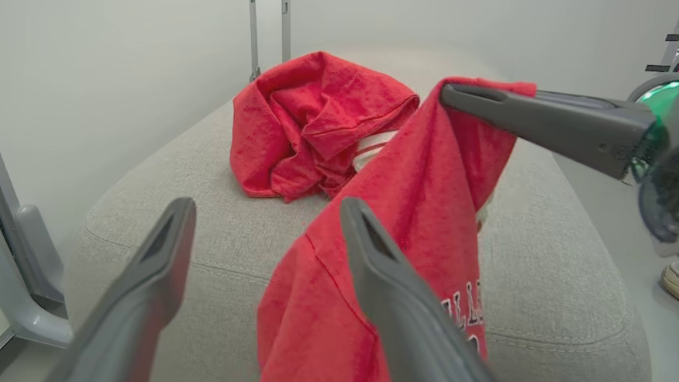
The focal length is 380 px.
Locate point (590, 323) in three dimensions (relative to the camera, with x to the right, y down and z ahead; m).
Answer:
(0.178, 0.095, 0.298)

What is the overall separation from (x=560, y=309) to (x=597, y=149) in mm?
180

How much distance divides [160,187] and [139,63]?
0.512m

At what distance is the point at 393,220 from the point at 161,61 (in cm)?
85.3

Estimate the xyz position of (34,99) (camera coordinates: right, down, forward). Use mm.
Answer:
(-478, -145, 522)

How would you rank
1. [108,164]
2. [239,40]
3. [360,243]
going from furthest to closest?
[239,40]
[108,164]
[360,243]

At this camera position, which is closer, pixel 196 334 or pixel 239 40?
pixel 196 334

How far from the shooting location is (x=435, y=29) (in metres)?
1.295

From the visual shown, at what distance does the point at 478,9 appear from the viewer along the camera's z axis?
1.241 meters

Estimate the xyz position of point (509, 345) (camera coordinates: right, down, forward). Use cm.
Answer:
(11.7, 10.8, 28.6)

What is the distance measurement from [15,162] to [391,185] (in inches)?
23.98

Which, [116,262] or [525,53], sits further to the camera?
[525,53]

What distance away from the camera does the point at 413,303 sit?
73mm

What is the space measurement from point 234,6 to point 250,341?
1177 millimetres

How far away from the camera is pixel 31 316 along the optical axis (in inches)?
21.22

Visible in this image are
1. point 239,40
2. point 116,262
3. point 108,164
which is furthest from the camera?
point 239,40

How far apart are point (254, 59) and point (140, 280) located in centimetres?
148.5

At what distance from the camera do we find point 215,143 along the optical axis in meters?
0.478

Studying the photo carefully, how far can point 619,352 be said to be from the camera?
11.53 inches

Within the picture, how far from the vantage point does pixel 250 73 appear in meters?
1.416

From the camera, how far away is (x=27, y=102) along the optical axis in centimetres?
51.1

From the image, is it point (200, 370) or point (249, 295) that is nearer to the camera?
point (249, 295)

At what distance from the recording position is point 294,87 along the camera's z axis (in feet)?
1.187
